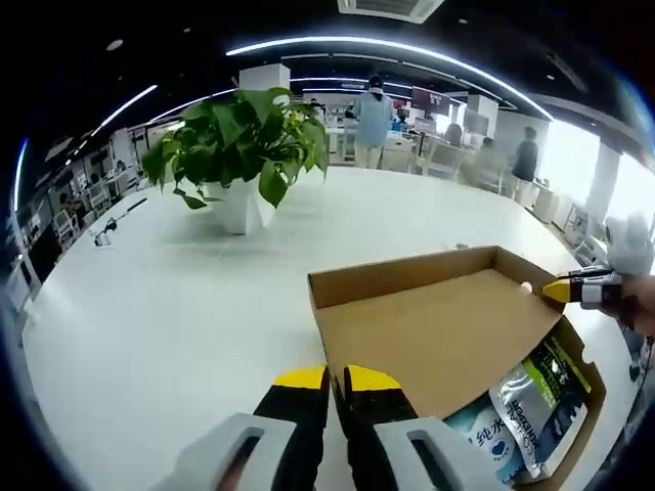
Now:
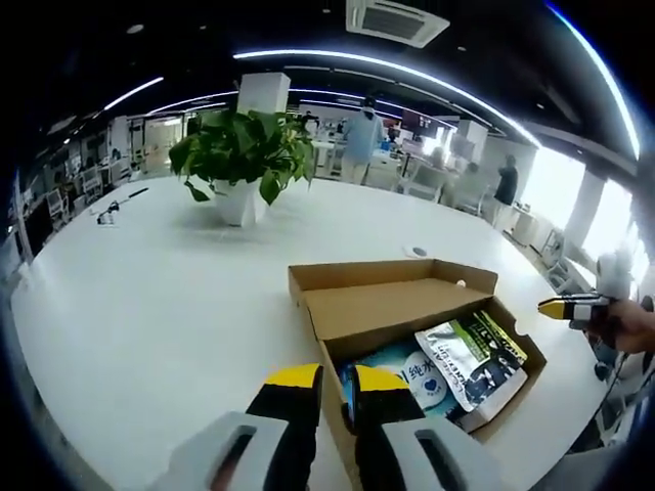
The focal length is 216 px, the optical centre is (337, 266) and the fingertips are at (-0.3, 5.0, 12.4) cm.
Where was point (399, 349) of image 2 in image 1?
[469, 410]
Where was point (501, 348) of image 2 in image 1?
[568, 382]
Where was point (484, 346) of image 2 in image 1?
[555, 386]
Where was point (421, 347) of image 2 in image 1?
[492, 403]
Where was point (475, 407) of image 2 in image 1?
[541, 468]
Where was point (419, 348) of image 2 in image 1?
[490, 405]
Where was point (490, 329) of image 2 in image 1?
[559, 360]
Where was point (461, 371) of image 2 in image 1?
[533, 429]
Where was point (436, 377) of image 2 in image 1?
[505, 438]
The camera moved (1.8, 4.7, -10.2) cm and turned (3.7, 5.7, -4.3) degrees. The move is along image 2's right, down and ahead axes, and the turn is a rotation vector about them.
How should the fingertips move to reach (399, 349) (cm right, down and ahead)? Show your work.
Match in image 1: (469, 410)
Lens distortion: too large to triangulate
Depth by eye: about 23.8 cm
Right of the camera: about 7.4 cm
Down from the camera: about 10.0 cm
From the fingertips = (right, down, depth) - fingertips = (7.4, 10.0, 23.8) - (-0.3, 5.0, 12.4) = (7.7, 5.0, 11.4) cm
Is that point where the fingertips would close? no
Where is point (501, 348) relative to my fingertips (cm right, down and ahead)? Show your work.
Match in image 1: (568, 382)
Lens distortion: too large to triangulate
Depth by eye: about 22.3 cm
Right of the camera: about 23.2 cm
Down from the camera: about 11.6 cm
From the fingertips = (right, down, depth) - fingertips = (23.2, 11.6, 22.3) - (-0.3, 5.0, 12.4) = (23.5, 6.6, 9.9) cm
Is that point where the fingertips would close? no
